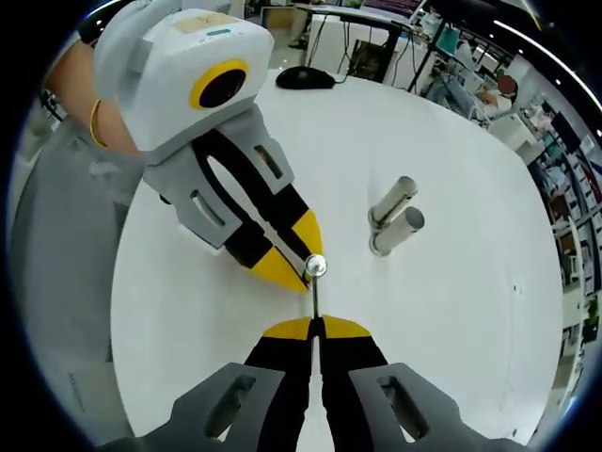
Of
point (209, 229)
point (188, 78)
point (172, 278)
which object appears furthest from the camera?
point (172, 278)

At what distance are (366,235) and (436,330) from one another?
0.441 feet

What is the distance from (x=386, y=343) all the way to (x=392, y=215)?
0.407ft

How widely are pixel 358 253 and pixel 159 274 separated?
0.202m

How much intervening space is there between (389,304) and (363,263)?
49mm

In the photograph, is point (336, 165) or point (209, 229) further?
point (336, 165)

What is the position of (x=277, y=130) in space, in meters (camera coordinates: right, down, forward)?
(-0.046, -0.133, 0.243)

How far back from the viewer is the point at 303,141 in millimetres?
239

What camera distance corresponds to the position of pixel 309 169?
222 mm

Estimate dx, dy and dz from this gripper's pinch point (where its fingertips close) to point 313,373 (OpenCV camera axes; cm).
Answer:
(-0.2, 6.2, 1.3)

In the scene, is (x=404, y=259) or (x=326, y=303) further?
(x=404, y=259)

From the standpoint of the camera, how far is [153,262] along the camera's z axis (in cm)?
15.5

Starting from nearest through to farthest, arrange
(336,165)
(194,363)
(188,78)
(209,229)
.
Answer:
(188,78)
(209,229)
(194,363)
(336,165)

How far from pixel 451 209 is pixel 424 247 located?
9.1cm

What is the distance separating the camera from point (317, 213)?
200 millimetres

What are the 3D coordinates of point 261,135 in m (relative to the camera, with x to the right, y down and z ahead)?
(-0.033, -0.061, 0.117)

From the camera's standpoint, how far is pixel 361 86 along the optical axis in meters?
0.338

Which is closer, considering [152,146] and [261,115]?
[152,146]

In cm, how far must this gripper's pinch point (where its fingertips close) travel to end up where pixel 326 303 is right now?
4.2

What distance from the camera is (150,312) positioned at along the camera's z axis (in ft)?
0.443

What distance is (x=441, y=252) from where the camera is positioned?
0.663 ft

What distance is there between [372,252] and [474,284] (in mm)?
163

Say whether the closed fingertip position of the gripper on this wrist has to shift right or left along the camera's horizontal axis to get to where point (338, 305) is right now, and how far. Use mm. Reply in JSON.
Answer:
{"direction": "right", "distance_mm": 20}

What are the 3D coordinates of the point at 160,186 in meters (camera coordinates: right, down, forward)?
(-0.080, -0.022, 0.082)

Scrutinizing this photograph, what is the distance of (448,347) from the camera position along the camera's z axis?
0.156 metres

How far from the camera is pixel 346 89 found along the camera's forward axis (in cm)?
31.8

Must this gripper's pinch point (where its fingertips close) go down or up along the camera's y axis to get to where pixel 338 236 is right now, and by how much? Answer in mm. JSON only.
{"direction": "up", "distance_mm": 54}
